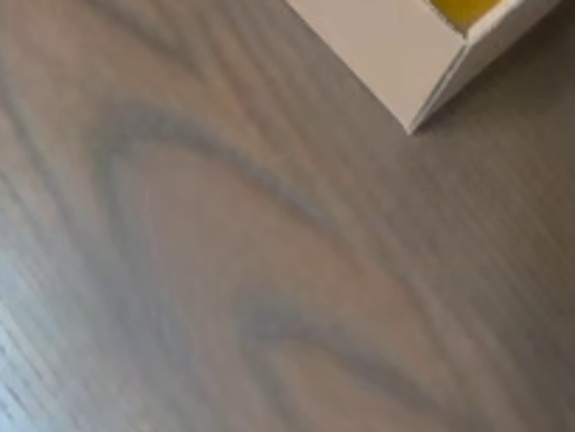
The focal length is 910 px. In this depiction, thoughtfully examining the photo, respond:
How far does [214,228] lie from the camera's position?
36.5 centimetres

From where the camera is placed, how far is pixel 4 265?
14.14 inches

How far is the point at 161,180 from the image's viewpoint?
36.8 cm

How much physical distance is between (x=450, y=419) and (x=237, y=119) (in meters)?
0.146

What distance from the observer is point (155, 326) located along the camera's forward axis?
35.7 cm

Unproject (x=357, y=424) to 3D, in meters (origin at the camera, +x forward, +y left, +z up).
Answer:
(0.354, -0.027, -0.082)

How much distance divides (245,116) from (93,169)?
0.065 metres

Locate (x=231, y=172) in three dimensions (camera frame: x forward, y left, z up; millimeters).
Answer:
(369, 23, 17)

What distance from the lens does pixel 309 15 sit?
372 millimetres

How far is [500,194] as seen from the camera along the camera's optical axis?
37.2 cm

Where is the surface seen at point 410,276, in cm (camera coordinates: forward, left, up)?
(36.5, -4.8, -2.5)

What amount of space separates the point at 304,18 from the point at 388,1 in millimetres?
88

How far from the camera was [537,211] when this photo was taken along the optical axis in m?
0.372

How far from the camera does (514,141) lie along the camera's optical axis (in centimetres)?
37.7

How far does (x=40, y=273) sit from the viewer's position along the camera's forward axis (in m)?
0.359

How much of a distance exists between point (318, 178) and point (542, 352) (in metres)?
0.112

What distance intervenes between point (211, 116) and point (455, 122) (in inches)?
3.87

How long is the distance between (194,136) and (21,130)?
7.1 cm
